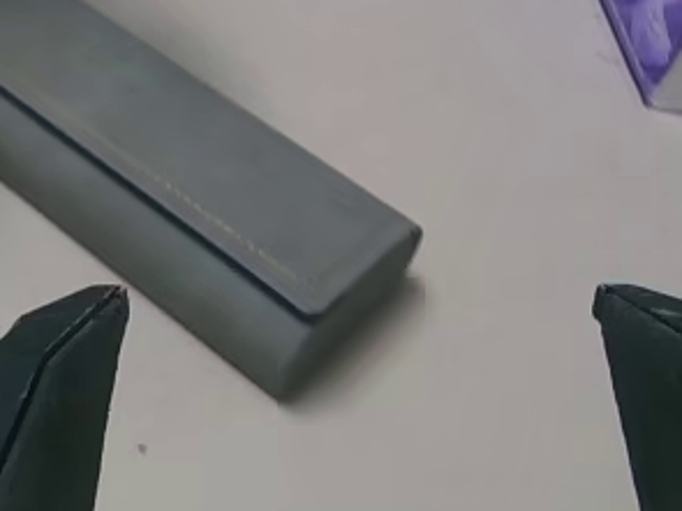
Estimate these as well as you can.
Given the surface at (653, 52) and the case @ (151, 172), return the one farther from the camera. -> The surface at (653, 52).
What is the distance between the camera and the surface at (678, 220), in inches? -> 12.1 inches.
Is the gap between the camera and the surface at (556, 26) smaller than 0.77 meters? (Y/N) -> Y.
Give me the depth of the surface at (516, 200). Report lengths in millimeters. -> 294 millimeters.
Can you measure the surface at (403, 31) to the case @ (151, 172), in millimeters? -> 154 millimeters.
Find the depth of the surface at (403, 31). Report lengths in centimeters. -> 34.7 centimeters.
